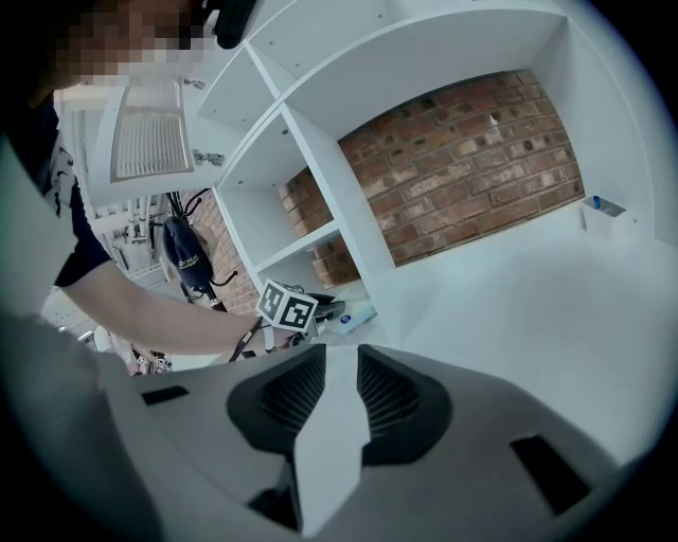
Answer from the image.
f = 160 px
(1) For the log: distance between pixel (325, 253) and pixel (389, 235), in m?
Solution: 0.256 m
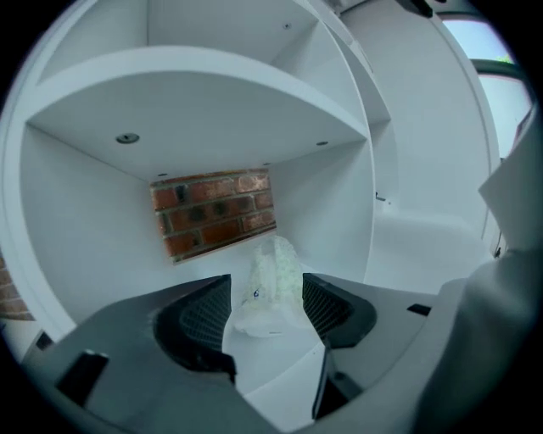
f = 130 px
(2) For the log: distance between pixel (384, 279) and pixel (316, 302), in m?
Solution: 0.244 m
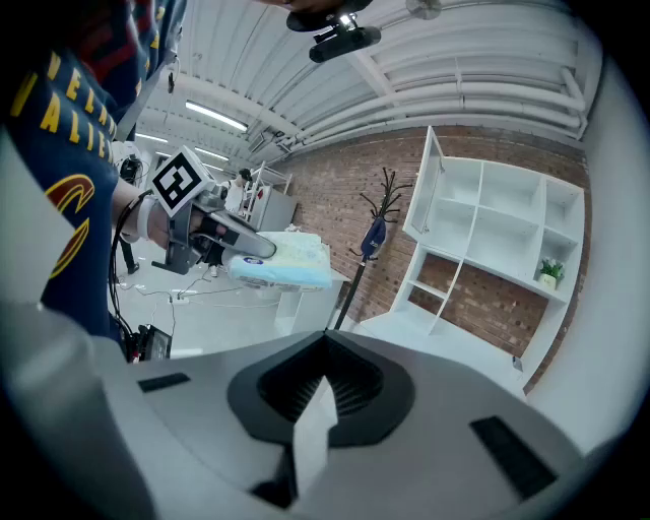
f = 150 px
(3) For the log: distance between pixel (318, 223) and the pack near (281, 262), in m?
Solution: 1.876 m
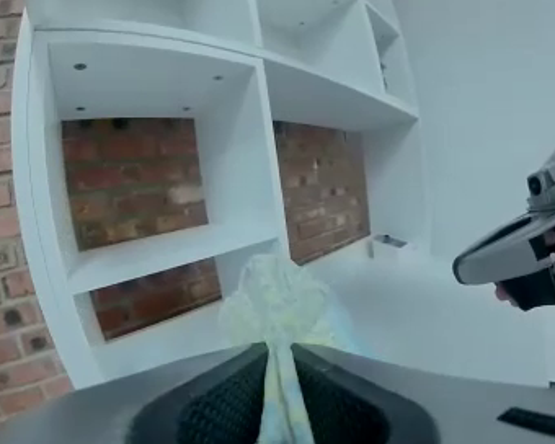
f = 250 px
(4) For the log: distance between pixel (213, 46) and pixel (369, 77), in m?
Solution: 0.495 m
